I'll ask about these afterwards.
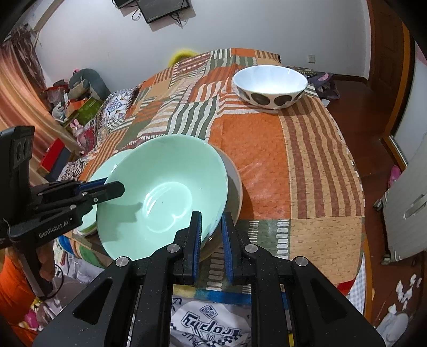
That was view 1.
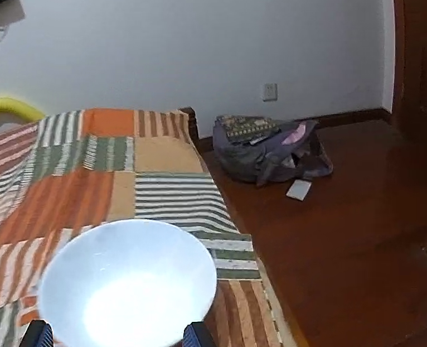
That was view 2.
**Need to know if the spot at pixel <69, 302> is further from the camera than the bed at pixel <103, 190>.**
no

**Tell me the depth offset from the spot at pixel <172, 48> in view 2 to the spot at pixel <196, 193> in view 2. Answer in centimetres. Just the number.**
-95.6

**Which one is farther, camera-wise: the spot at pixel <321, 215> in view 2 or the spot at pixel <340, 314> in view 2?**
spot at pixel <321, 215> in view 2

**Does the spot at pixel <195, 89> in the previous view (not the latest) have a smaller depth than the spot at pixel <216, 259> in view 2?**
no

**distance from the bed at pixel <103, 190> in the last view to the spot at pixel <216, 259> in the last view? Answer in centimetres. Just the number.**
24.1

